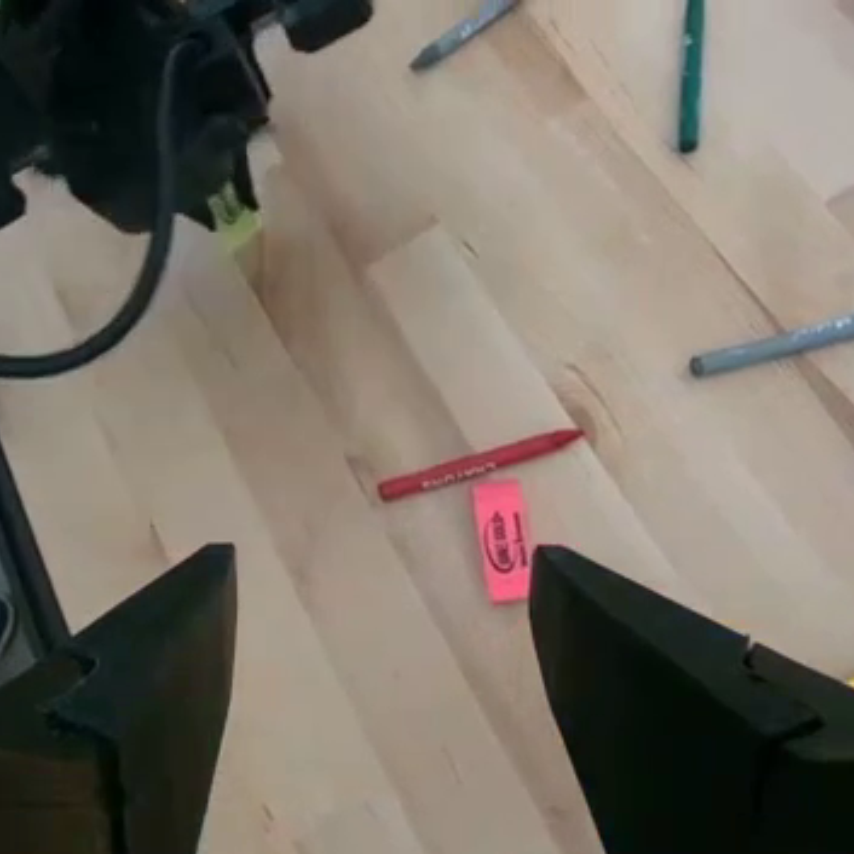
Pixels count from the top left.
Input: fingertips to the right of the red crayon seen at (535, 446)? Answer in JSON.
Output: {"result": false}
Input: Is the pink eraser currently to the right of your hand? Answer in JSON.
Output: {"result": true}
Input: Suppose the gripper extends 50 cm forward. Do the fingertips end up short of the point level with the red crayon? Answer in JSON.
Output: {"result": false}
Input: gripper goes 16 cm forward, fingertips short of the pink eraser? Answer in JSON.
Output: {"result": true}
